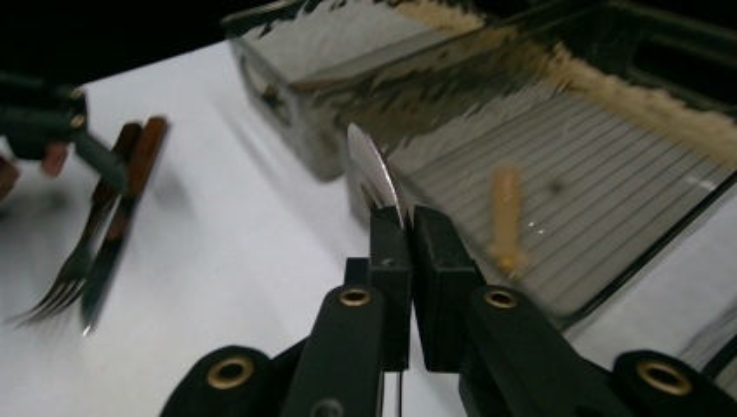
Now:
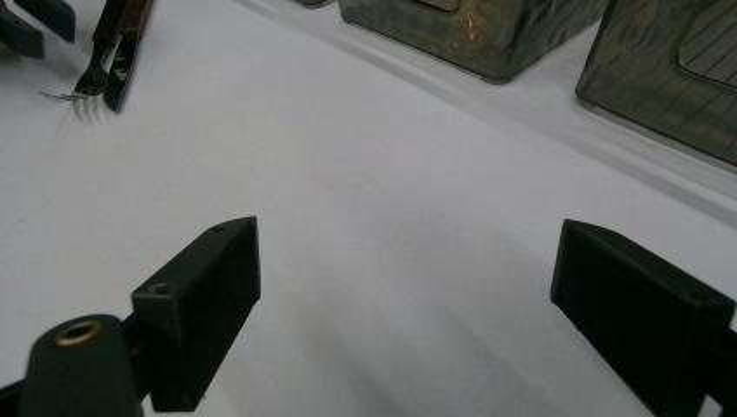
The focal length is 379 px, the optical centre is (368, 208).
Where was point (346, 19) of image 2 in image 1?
[354, 216]
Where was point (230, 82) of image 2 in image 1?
[214, 300]
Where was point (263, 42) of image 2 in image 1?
[261, 233]
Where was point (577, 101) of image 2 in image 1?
out of view
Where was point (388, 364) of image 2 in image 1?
out of view
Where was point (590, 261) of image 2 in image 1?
on the gripper
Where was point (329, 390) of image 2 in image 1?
out of view
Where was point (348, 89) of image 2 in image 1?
hidden
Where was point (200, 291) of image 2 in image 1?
on the gripper
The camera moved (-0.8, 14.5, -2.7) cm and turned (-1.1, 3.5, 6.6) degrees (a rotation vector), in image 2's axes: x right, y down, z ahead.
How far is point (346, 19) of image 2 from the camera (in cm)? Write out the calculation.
Same point in image 1: (354, 216)
Lens distortion: small
Corrected for the turn = (354, 216) rotated by (1.1, -3.5, -6.6) degrees = (331, 212)
Shift in y = 212 - 19 = 193 px
Pixels from centre = 212 - 208 = 4 px
Depth = (focal length * move down - pixels from centre * move ahead) / shift = (379 * 14.5 - 4 * (-2.7)) / 193 = (5495.5 - (-10.8)) / 193 = 5506.3 / 193 = 28.5 cm
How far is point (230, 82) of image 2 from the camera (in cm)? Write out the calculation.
Same point in image 1: (214, 300)
Lens distortion: small
Corrected for the turn = (214, 300) rotated by (1.1, -3.5, -6.6) degrees = (199, 313)
Shift in y = 313 - 82 = 231 px
Pixels from centre = 313 - 208 = 105 px
Depth = (focal length * move down - pixels from centre * move ahead) / shift = (379 * 14.5 - 105 * (-2.7)) / 231 = (5495.5 - (-283.5)) / 231 = 5779 / 231 = 25.0 cm
